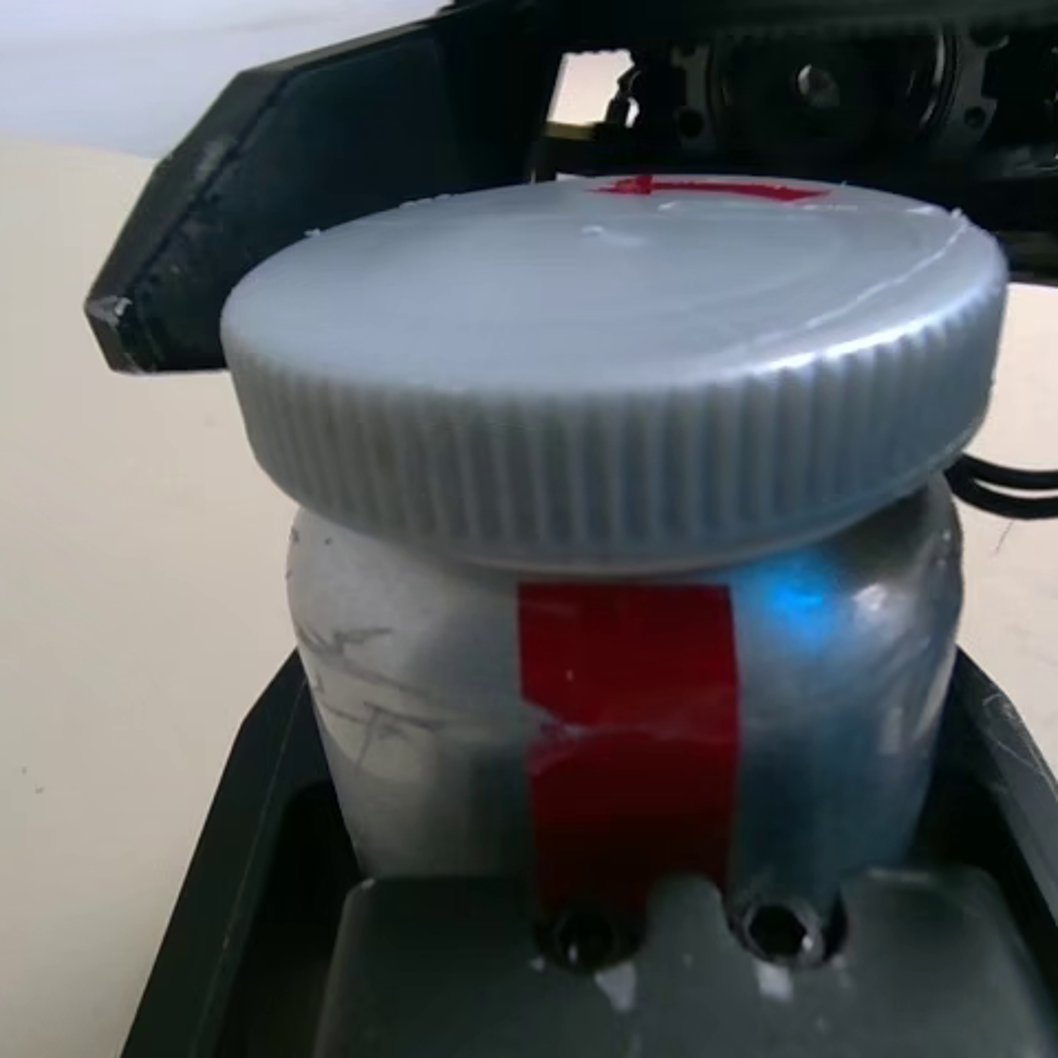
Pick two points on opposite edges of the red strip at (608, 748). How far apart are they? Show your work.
Actual span: about 1.4 cm
Opposite edges: (534, 748), (737, 748)
Apparent span = 737 - 534 = 203 px
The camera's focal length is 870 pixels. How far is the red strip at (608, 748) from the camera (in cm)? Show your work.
Distance from the camera = focal length * actual span / apparent span = 870 * 1.4 / 203 = 6.0 cm
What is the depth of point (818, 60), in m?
0.119
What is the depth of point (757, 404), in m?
0.054
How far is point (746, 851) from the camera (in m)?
0.066
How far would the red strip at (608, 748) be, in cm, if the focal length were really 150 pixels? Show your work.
Distance from the camera = focal length * actual span / apparent span = 150 * 1.4 / 203 = 1.0 cm
